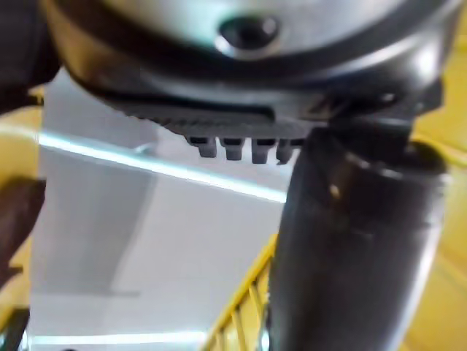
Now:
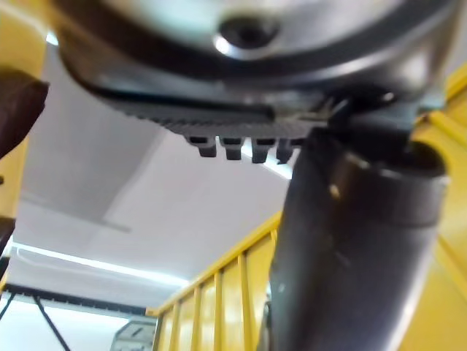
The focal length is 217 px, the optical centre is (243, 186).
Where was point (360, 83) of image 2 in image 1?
on the gripper
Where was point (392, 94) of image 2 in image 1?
on the gripper
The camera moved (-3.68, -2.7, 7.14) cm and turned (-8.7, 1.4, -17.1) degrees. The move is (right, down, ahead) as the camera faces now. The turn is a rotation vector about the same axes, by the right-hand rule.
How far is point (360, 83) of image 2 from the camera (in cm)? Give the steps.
In image 1: it moves with the camera, so can't triangulate
Depth ≈ 4.9 cm
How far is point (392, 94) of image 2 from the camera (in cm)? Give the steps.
In image 1: it moves with the camera, so can't triangulate
Depth ≈ 5.1 cm
